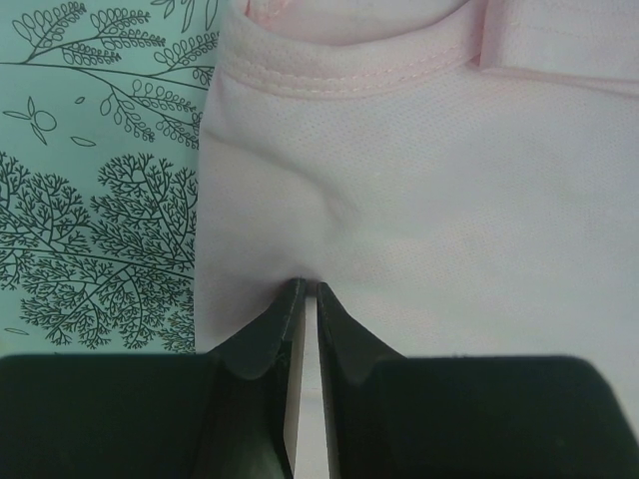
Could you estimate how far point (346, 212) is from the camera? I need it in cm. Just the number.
13.9
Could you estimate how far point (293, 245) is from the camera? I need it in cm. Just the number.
14.5
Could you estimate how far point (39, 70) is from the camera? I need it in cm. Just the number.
10.5
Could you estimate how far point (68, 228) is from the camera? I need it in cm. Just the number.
12.7
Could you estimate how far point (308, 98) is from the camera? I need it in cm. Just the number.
11.7
